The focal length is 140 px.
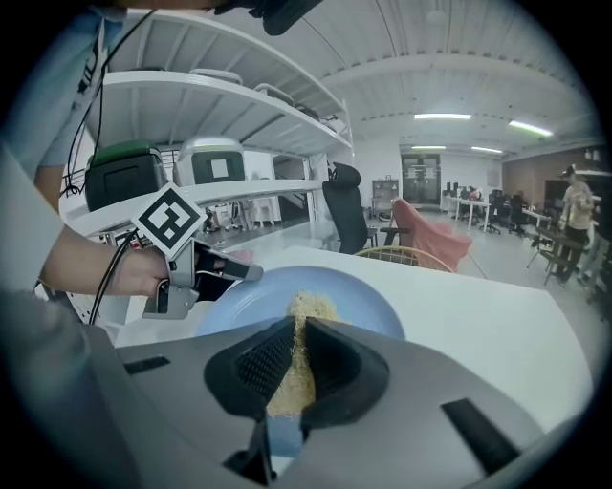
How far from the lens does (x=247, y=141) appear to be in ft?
3.028

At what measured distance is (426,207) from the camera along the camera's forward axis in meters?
3.858

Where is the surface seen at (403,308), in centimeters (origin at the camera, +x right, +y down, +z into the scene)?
(17.0, 10.2, 20.1)

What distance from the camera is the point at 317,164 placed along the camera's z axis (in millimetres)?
1644

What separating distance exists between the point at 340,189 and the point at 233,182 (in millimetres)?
704

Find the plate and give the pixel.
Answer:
[368,297]

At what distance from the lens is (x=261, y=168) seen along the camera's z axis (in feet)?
10.684

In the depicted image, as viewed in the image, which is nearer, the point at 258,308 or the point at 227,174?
the point at 258,308

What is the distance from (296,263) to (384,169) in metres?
5.174

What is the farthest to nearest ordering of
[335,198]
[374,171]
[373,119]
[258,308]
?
[374,171] > [373,119] > [335,198] > [258,308]

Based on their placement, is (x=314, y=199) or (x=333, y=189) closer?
(x=333, y=189)

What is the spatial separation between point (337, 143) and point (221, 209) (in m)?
4.032

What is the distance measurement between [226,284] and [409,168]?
5.659 metres

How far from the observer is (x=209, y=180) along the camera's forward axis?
52.1 centimetres

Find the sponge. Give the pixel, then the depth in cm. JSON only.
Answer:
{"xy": [308, 311], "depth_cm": 11.4}

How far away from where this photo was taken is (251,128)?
758 mm

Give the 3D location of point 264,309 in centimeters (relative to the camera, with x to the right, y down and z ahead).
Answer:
(-6.1, 10.6, 22.8)

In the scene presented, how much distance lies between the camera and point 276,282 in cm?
24.7

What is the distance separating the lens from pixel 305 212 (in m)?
4.802
